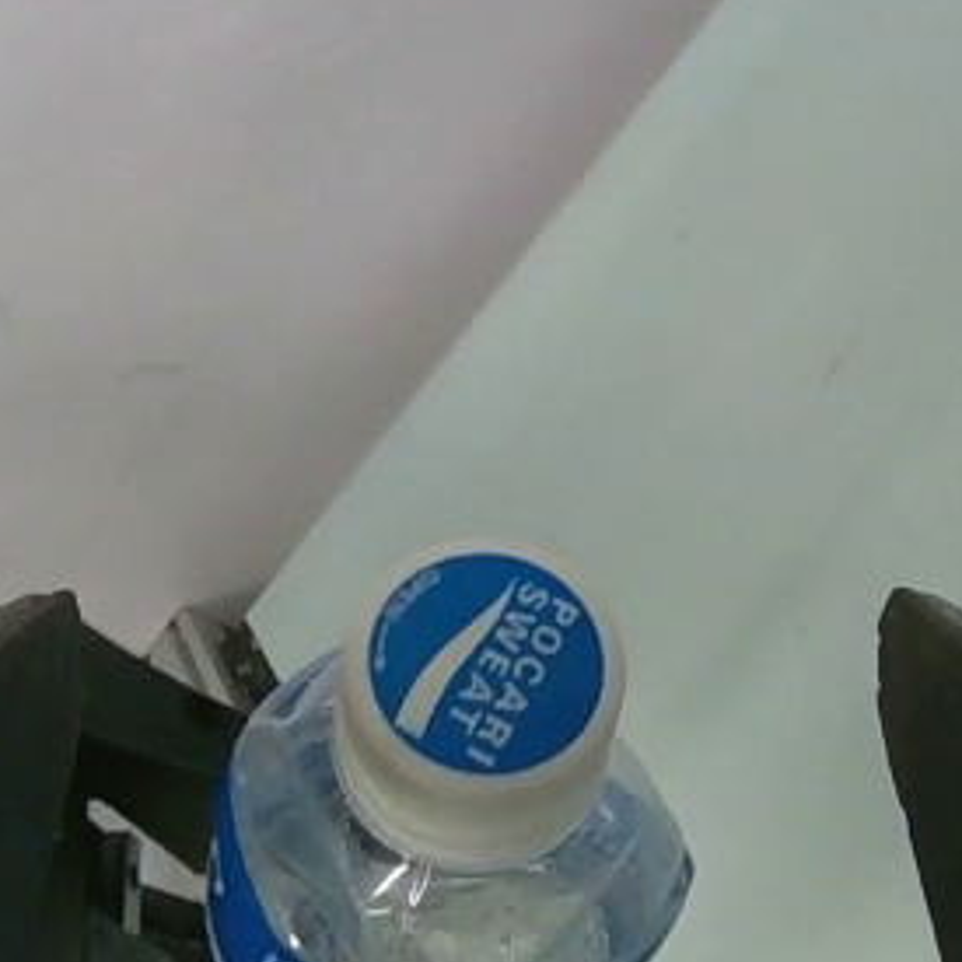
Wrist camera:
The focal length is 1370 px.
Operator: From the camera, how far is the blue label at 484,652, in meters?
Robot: Approx. 0.164 meters.
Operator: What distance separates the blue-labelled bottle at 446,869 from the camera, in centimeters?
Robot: Approx. 17.9 centimeters.
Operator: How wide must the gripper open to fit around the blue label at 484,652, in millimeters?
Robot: Approx. 27 millimeters.
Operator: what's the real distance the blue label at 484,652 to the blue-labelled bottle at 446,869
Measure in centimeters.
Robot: Approx. 3.4 centimeters.
